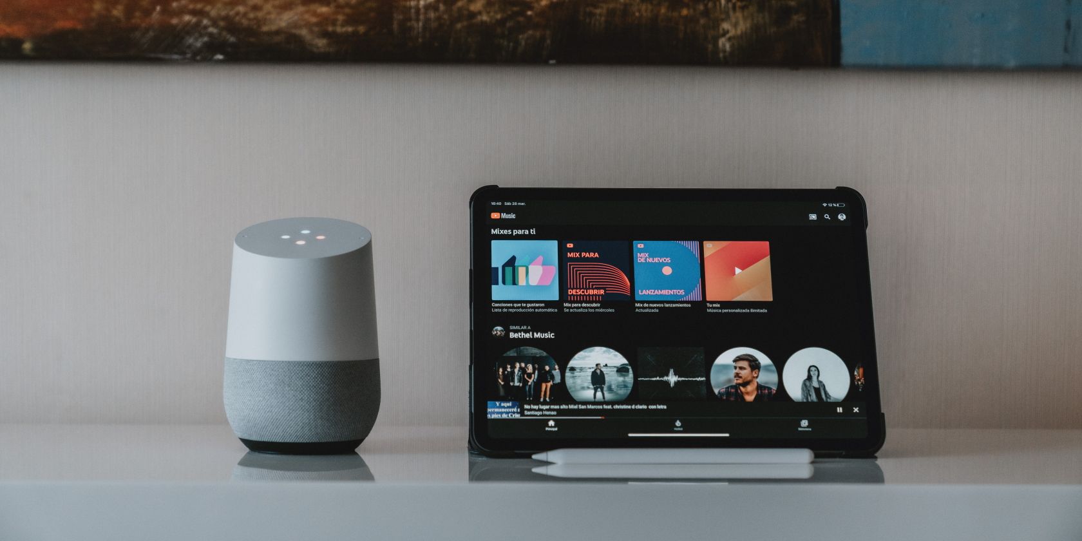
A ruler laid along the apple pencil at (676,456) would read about 160mm.
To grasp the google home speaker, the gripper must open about 89mm.
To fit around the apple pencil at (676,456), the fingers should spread 7mm.
